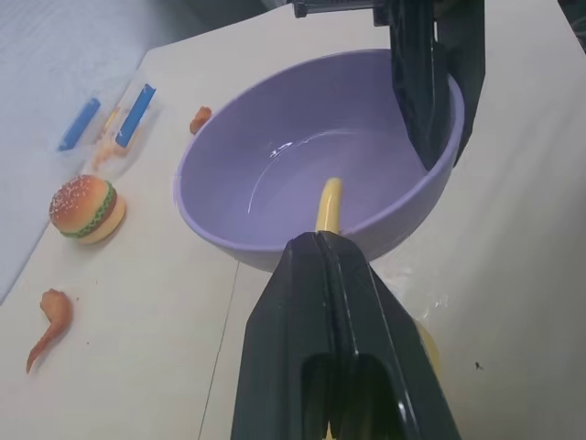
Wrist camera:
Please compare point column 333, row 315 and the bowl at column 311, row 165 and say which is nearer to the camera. Point column 333, row 315.
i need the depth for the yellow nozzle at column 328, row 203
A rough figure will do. 12 cm.
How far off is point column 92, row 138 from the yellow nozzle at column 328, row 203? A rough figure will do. 70 cm.
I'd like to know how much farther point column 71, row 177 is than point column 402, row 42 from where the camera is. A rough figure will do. 49 cm.
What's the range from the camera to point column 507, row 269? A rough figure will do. 27 cm.
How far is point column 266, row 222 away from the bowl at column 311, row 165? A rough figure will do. 4 cm.
